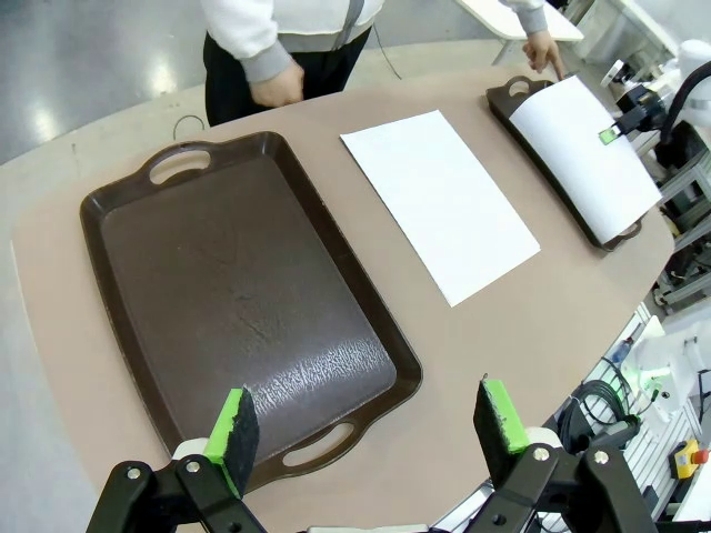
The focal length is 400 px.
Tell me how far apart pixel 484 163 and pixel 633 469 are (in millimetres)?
746

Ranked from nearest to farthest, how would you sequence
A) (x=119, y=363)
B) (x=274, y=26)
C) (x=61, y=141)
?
1. (x=119, y=363)
2. (x=274, y=26)
3. (x=61, y=141)

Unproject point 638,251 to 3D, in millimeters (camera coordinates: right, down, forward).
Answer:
(594, -44, 697)

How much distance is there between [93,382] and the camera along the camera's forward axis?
370mm

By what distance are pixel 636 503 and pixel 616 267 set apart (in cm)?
73.1

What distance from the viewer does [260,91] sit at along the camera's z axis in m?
0.577

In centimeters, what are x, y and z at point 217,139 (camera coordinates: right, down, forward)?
(-19.4, -18.7, 52.1)

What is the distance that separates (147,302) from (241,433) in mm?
360

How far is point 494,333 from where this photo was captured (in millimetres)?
525

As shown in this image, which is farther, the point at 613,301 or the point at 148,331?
the point at 613,301

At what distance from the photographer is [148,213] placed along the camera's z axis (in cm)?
45.3

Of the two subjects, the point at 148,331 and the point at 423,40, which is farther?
the point at 423,40

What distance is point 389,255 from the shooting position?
525 millimetres

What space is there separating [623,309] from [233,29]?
79.0cm

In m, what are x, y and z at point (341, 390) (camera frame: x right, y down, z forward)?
(-0.015, 0.132, 0.438)

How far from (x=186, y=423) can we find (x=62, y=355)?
0.556ft

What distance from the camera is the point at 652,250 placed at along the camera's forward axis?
2.359 feet

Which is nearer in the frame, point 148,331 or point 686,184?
point 148,331

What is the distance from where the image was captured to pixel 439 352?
49.3cm

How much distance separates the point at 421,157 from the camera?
0.612 m

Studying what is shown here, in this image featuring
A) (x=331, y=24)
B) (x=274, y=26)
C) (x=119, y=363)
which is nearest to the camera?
(x=119, y=363)

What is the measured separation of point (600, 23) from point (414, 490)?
11.589 ft

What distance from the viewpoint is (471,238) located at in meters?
0.576
